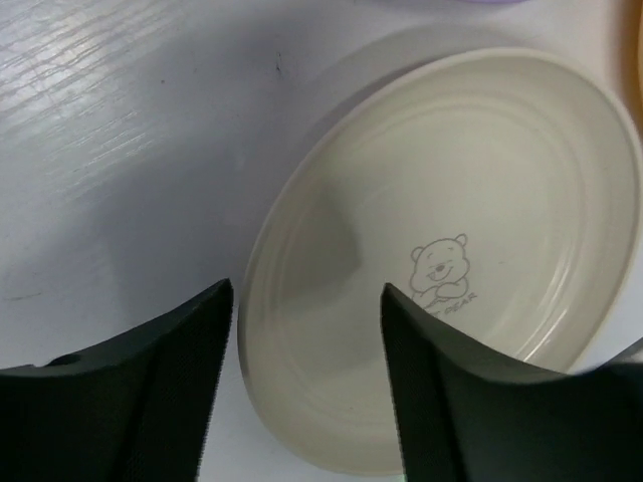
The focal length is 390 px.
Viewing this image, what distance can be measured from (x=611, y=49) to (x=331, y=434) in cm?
21.4

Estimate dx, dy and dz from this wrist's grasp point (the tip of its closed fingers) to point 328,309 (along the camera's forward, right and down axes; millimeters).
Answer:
(20, 9, 11)

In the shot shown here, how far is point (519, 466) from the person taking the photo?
0.053 metres

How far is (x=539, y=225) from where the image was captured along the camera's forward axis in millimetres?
192

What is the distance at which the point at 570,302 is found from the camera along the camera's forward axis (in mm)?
222

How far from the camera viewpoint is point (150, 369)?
83 mm

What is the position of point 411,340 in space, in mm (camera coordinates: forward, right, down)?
(102, 24, 25)

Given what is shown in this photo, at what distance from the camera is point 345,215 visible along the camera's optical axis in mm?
154

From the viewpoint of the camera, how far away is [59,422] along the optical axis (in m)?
0.055

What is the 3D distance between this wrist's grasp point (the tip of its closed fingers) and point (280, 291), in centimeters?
1.1

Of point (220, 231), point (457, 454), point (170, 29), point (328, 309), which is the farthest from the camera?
point (328, 309)

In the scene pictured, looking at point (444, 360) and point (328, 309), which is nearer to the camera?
point (444, 360)

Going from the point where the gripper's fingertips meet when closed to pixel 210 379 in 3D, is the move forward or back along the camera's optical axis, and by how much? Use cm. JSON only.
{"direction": "back", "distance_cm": 2.4}

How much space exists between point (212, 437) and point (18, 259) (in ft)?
0.364

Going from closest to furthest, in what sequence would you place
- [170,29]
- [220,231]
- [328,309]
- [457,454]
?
[457,454] < [170,29] < [220,231] < [328,309]

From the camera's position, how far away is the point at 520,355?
0.734ft

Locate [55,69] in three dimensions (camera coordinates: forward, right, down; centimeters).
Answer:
(10.8, -7.4, -4.9)

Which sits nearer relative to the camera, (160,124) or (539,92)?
(160,124)

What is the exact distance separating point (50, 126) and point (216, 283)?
70 mm

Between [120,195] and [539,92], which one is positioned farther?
[539,92]

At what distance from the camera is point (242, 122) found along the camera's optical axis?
0.130 m

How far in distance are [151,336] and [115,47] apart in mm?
82

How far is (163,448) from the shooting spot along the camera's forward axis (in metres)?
0.090

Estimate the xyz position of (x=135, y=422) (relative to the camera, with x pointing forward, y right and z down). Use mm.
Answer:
(76, -36, 35)

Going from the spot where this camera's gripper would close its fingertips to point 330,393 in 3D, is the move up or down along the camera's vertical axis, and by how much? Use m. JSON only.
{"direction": "down", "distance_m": 0.053}

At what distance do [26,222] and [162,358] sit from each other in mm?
72

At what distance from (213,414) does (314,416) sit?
0.046m
